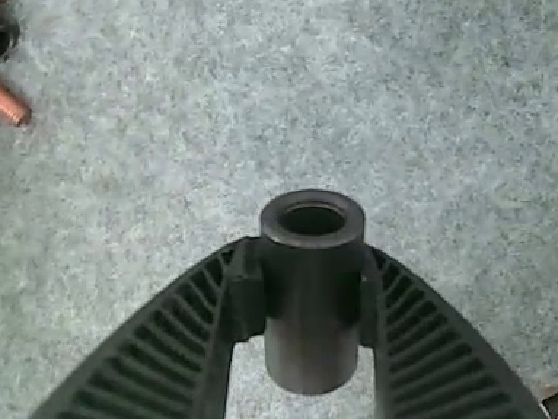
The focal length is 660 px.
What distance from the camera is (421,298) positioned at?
4.41 inches

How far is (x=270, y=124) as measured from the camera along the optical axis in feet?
0.822

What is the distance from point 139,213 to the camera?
0.271 m

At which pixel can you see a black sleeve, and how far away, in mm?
(311,300), 124 mm

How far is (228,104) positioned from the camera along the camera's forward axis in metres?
0.255

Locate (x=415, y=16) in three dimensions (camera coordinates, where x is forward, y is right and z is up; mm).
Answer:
(229, 49, 70)

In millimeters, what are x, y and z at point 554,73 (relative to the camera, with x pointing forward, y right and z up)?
(216, 95, 47)

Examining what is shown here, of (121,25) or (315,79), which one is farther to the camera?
(121,25)

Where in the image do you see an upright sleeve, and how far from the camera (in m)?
[311,336], 0.129 m

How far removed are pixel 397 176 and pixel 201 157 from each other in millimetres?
77

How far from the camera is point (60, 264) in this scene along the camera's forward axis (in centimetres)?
28.4

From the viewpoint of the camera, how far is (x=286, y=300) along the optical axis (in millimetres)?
126

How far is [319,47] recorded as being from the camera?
24.2 cm

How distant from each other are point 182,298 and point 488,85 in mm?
153

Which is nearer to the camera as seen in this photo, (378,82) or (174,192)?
(378,82)

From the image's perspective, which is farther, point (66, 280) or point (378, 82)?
point (66, 280)

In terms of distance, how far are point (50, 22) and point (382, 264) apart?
20.6cm

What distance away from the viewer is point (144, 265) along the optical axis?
0.894 feet

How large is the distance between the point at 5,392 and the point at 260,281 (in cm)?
21.6
